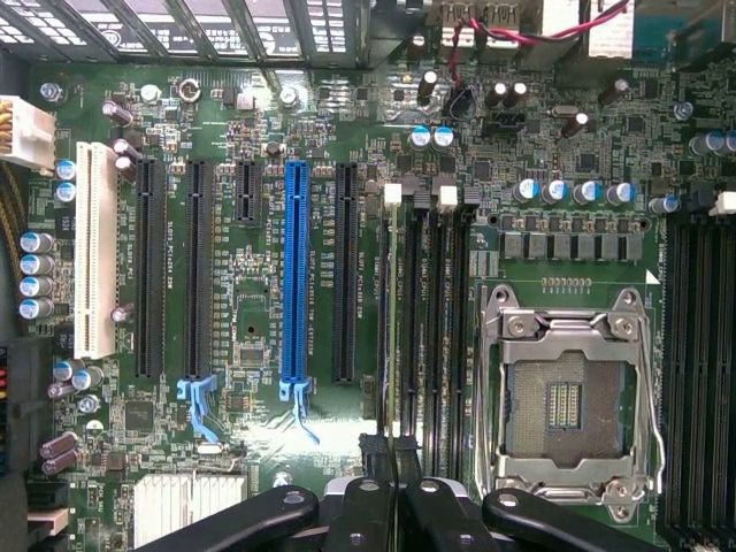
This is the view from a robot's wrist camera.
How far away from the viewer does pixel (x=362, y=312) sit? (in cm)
19.4 cm.
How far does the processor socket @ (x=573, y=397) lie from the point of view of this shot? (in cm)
19.4 cm.
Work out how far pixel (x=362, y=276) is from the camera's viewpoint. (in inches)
7.6 in.
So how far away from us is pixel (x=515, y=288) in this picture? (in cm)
19.5 cm.
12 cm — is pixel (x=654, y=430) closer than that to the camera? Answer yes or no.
No.
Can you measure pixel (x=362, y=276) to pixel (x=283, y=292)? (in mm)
34 mm.
